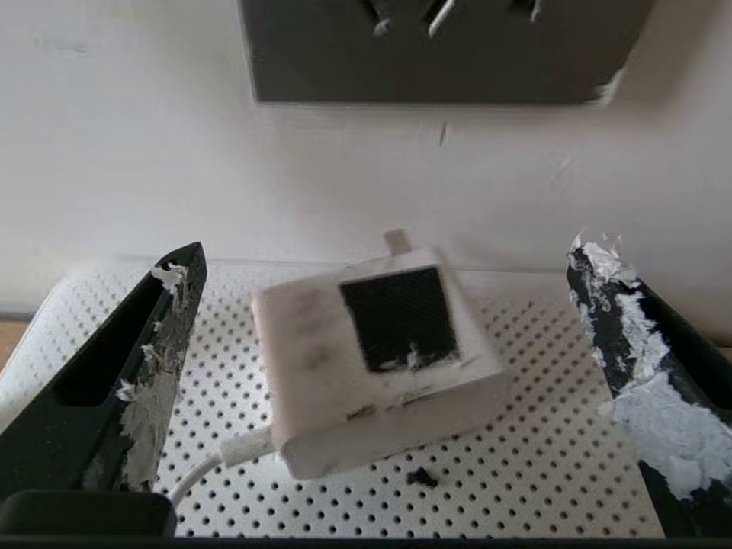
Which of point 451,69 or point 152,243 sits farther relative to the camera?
point 152,243

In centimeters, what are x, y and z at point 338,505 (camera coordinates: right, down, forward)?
(-0.7, 5.7, 12.2)

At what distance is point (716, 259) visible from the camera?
185mm

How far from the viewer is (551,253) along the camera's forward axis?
180mm

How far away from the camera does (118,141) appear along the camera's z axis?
5.84 inches

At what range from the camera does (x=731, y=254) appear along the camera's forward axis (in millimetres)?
184

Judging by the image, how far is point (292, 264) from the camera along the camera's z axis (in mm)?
184

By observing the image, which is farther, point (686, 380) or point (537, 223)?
point (537, 223)

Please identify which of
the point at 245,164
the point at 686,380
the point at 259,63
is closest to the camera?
the point at 686,380

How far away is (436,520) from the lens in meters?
0.12

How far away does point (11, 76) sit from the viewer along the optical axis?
133 mm

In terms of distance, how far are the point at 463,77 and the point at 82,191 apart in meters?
0.13

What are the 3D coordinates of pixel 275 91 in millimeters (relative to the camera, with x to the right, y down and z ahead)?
(-23, -47, 127)

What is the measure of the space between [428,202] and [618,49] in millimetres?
65

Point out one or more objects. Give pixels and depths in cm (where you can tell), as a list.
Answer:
- adapter [377,366]
- socket [438,53]: 12.0 cm
- router [314,356]

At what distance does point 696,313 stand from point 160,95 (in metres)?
0.21

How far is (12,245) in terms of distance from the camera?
0.18 metres
